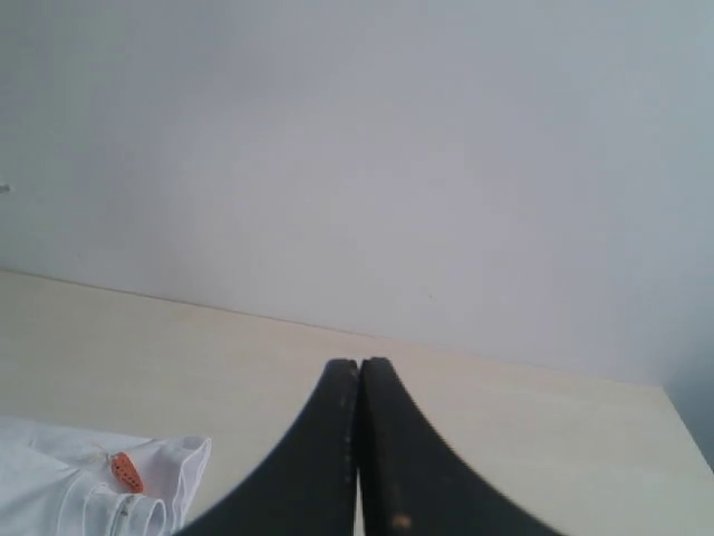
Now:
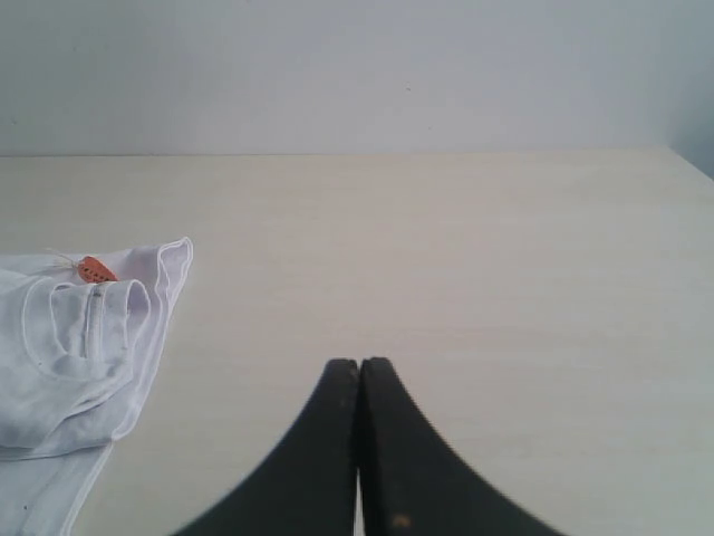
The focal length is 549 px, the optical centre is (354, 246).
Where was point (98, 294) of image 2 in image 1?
[125, 512]
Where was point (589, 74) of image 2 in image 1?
[595, 316]
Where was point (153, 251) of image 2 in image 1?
[177, 461]
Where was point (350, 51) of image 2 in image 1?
[384, 261]
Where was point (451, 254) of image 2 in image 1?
hidden
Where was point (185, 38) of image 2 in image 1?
[243, 226]
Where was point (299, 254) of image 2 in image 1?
hidden
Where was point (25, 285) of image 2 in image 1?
[64, 480]
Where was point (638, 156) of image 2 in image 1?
[632, 392]
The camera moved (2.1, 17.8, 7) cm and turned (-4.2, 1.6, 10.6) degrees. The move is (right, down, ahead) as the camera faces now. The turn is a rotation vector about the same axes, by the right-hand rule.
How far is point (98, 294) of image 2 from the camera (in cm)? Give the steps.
In image 1: (125, 512)
Lens distortion: small
Without the rotation = (125, 512) rotated by (4.2, -1.6, -10.6) degrees = (163, 504)
Disparity in y = 504 − 294 = 210 px
Pixels from centre = 504 − 246 = 258 px
Depth = (focal length × move down − pixels from centre × move ahead) ÷ disparity = (549 × 17.8 − 258 × 7) ÷ 210 = (9772.2 − 1806) ÷ 210 = 7966.2 ÷ 210 = 37.9 cm
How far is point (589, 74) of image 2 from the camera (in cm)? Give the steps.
In image 1: (595, 316)
Lens distortion: small
Without the rotation = (595, 316) rotated by (4.2, -1.6, -10.6) degrees = (581, 232)
Disparity in y = 232 − 74 = 158 px
Pixels from centre = 232 − 246 = -14 px
Depth = (focal length × move down − pixels from centre × move ahead) ÷ disparity = (549 × 17.8 − (-14) × 7) ÷ 158 = (9772.2 − (-98)) ÷ 158 = 9870.2 ÷ 158 = 62.5 cm
